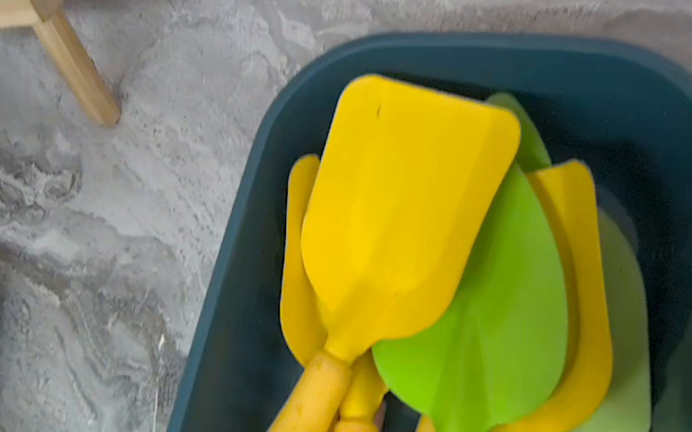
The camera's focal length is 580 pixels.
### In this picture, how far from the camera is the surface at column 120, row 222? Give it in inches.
Approx. 12.8 inches.

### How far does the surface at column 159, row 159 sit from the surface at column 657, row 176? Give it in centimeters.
Approx. 24.7 centimeters.

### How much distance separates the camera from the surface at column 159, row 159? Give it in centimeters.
Approx. 33.3 centimeters.

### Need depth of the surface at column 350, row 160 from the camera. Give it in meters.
Approx. 0.236 meters.

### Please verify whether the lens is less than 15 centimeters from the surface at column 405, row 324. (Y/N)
N.

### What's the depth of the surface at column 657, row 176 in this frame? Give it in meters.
Approx. 0.231 meters.

